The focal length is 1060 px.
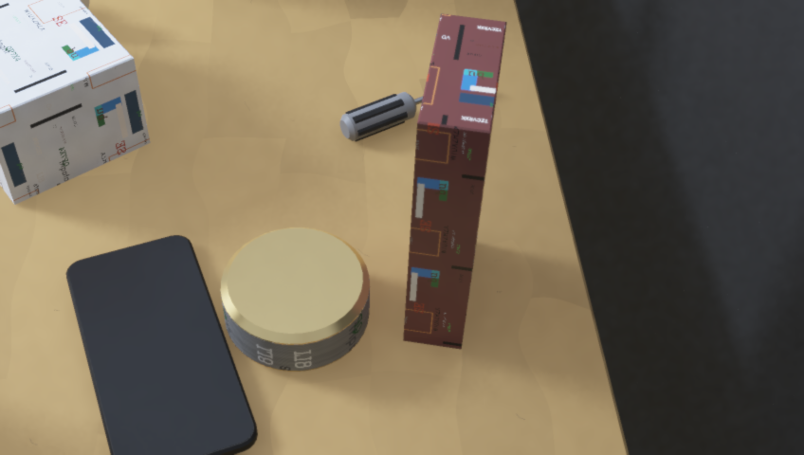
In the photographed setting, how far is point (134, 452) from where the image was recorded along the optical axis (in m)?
0.554

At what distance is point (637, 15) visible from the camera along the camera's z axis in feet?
2.893

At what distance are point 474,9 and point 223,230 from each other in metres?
0.293

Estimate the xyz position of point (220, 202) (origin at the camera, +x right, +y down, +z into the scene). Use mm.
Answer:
(-118, -16, 686)

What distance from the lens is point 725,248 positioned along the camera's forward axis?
0.710m

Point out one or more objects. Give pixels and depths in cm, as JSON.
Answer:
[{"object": "phone", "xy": [158, 353], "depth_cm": 59.6}, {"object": "screwdriver", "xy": [378, 116], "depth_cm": 72.0}]

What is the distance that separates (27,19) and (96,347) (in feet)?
0.758

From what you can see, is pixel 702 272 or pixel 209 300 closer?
pixel 209 300

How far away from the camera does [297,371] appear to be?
0.596 m

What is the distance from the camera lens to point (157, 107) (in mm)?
744

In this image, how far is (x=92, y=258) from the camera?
0.640m

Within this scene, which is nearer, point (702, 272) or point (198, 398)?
point (198, 398)

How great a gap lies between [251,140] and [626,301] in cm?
39.5

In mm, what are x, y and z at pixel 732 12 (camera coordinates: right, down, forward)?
(214, -139, 685)

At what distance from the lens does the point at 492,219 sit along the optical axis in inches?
26.96

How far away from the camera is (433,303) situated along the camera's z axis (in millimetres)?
587

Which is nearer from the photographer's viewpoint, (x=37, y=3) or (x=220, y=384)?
(x=220, y=384)

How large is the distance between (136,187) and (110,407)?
173mm
